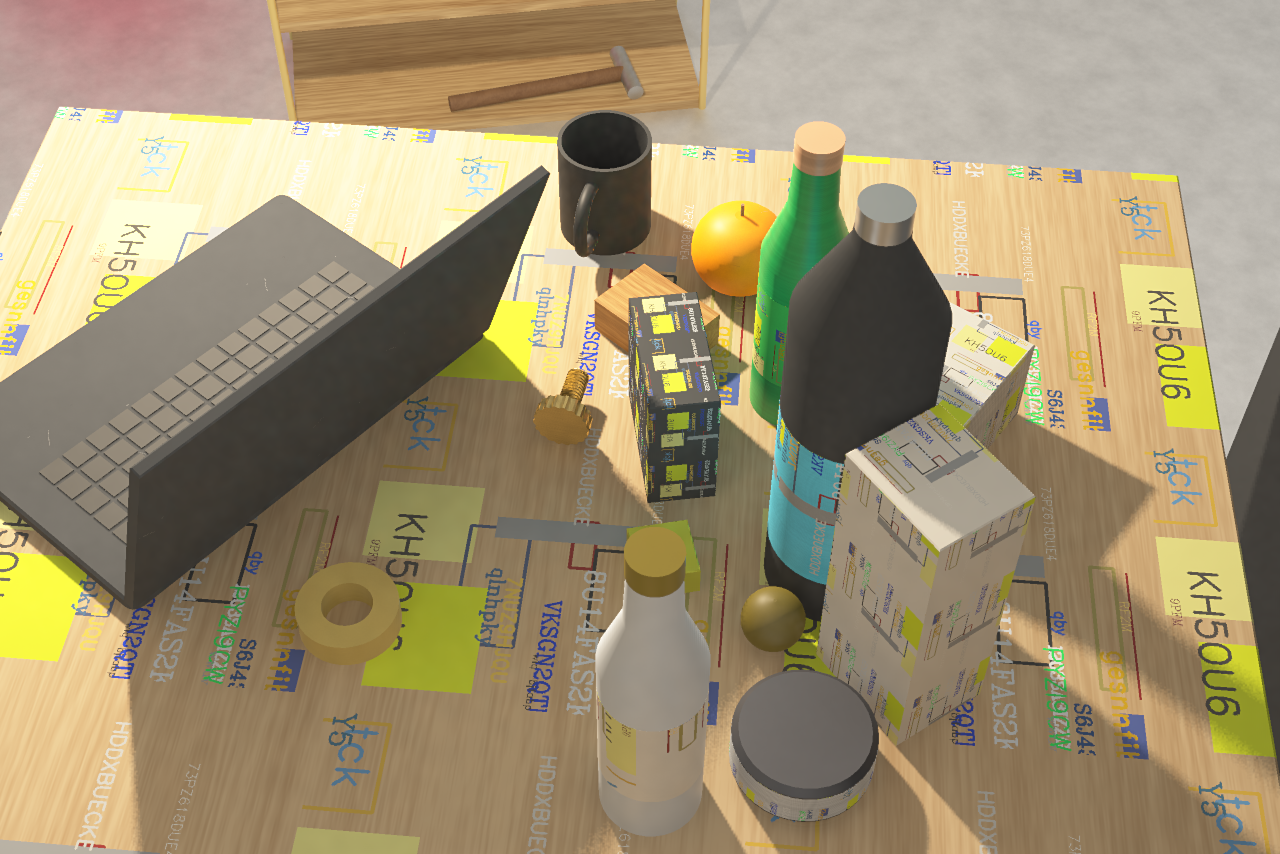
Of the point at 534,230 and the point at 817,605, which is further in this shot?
the point at 534,230

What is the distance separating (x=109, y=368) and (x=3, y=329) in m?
0.101

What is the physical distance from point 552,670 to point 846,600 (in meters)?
0.189

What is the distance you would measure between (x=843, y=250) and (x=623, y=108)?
1983 mm

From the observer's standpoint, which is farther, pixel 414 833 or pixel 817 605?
pixel 817 605

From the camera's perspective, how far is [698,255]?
1249 mm

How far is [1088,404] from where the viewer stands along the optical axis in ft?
3.975

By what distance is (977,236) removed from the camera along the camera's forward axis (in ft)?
4.335

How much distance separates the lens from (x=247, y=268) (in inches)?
50.30

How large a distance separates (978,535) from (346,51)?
223.8cm

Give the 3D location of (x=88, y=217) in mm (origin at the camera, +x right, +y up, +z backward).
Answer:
(-419, 159, -1330)

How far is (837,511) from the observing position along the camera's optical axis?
968 millimetres

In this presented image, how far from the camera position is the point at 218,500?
1.054 meters

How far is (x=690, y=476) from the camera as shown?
1137 millimetres

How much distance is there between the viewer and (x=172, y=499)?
986mm

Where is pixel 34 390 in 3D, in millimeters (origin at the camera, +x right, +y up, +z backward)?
(-415, 25, -1199)

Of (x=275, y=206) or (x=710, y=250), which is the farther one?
(x=275, y=206)
